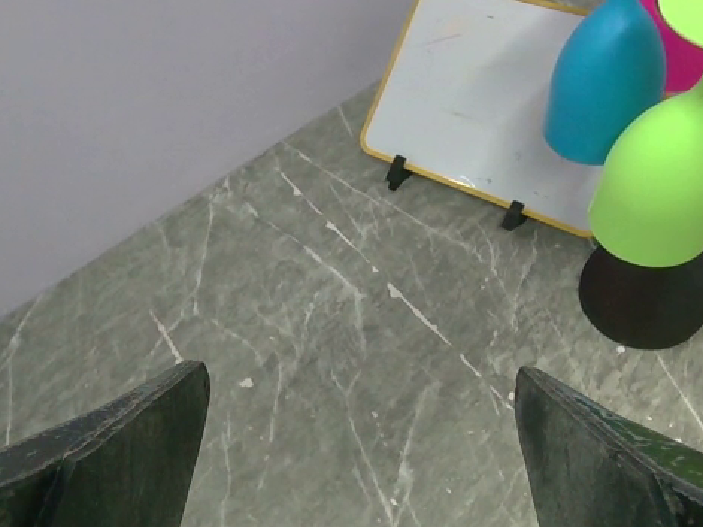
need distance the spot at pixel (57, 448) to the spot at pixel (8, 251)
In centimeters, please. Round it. 65 cm
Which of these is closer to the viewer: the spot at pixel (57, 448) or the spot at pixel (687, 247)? The spot at pixel (57, 448)
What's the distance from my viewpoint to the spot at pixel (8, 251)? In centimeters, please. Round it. 65 cm
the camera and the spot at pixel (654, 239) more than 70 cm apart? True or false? False
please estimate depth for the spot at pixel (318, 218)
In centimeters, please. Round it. 69 cm
